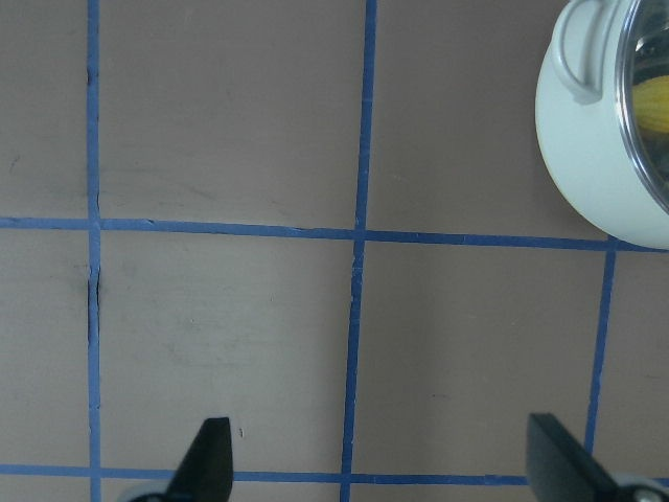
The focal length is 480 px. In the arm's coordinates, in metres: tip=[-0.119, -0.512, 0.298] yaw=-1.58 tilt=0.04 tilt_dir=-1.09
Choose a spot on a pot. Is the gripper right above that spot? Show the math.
Pot: at (607, 162)
Spot straight below the gripper: (339, 287)
Error right in the picture ≈ 0.181 m
Error up in the picture ≈ 0.103 m
Picture right, in the arm's axes = (cos(yaw), sin(yaw)) = (cos(-1.58), sin(-1.58)) = (-0.009, -1.000)
Picture up, in the arm's axes = (-sin(yaw), cos(yaw)) = (1.000, -0.009)
Move = error right × picture right + error up × picture up = 0.181 × (-0.009, -1.000) + 0.103 × (1.000, -0.009) = (0.101, -0.182) m
New position = tip + move = (-0.119, -0.512) + (0.101, -0.182) = (-0.018, -0.694) m
Distance to move = √(0.101² + (-0.182)²) = 0.208 m
Lined up (within 0.02 m)? 0.208 ≥ 0.02, so no
